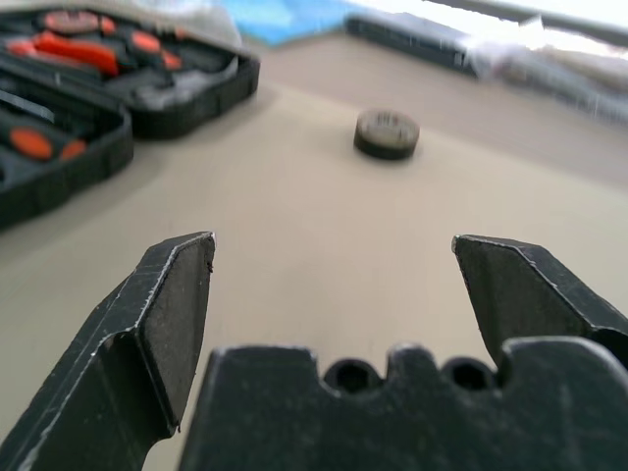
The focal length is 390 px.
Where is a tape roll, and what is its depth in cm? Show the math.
Location: (387, 134)
Endpoints: (356, 129), (417, 141)
Size in the image = √((417 - 356)² + (141 - 129)²) = 62 px
Physical size ≈ 4.6 cm
Depth = focal length · physical size / size in the image = 390 · 4.6 / 62 = 28.9 cm
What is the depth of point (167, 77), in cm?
30.1
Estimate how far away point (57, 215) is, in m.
0.20
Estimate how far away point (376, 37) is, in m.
0.51
